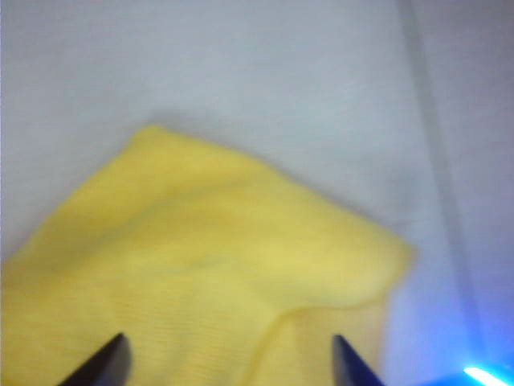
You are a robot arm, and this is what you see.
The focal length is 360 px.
(1) What direction, left or right, puts the gripper in line with the rag? Format: JSON
Solution: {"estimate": "left"}
(2) How far ahead, along the approach direction, is the rag from the gripper fingers (inches)? Format: JSON
Solution: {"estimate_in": 3.6}
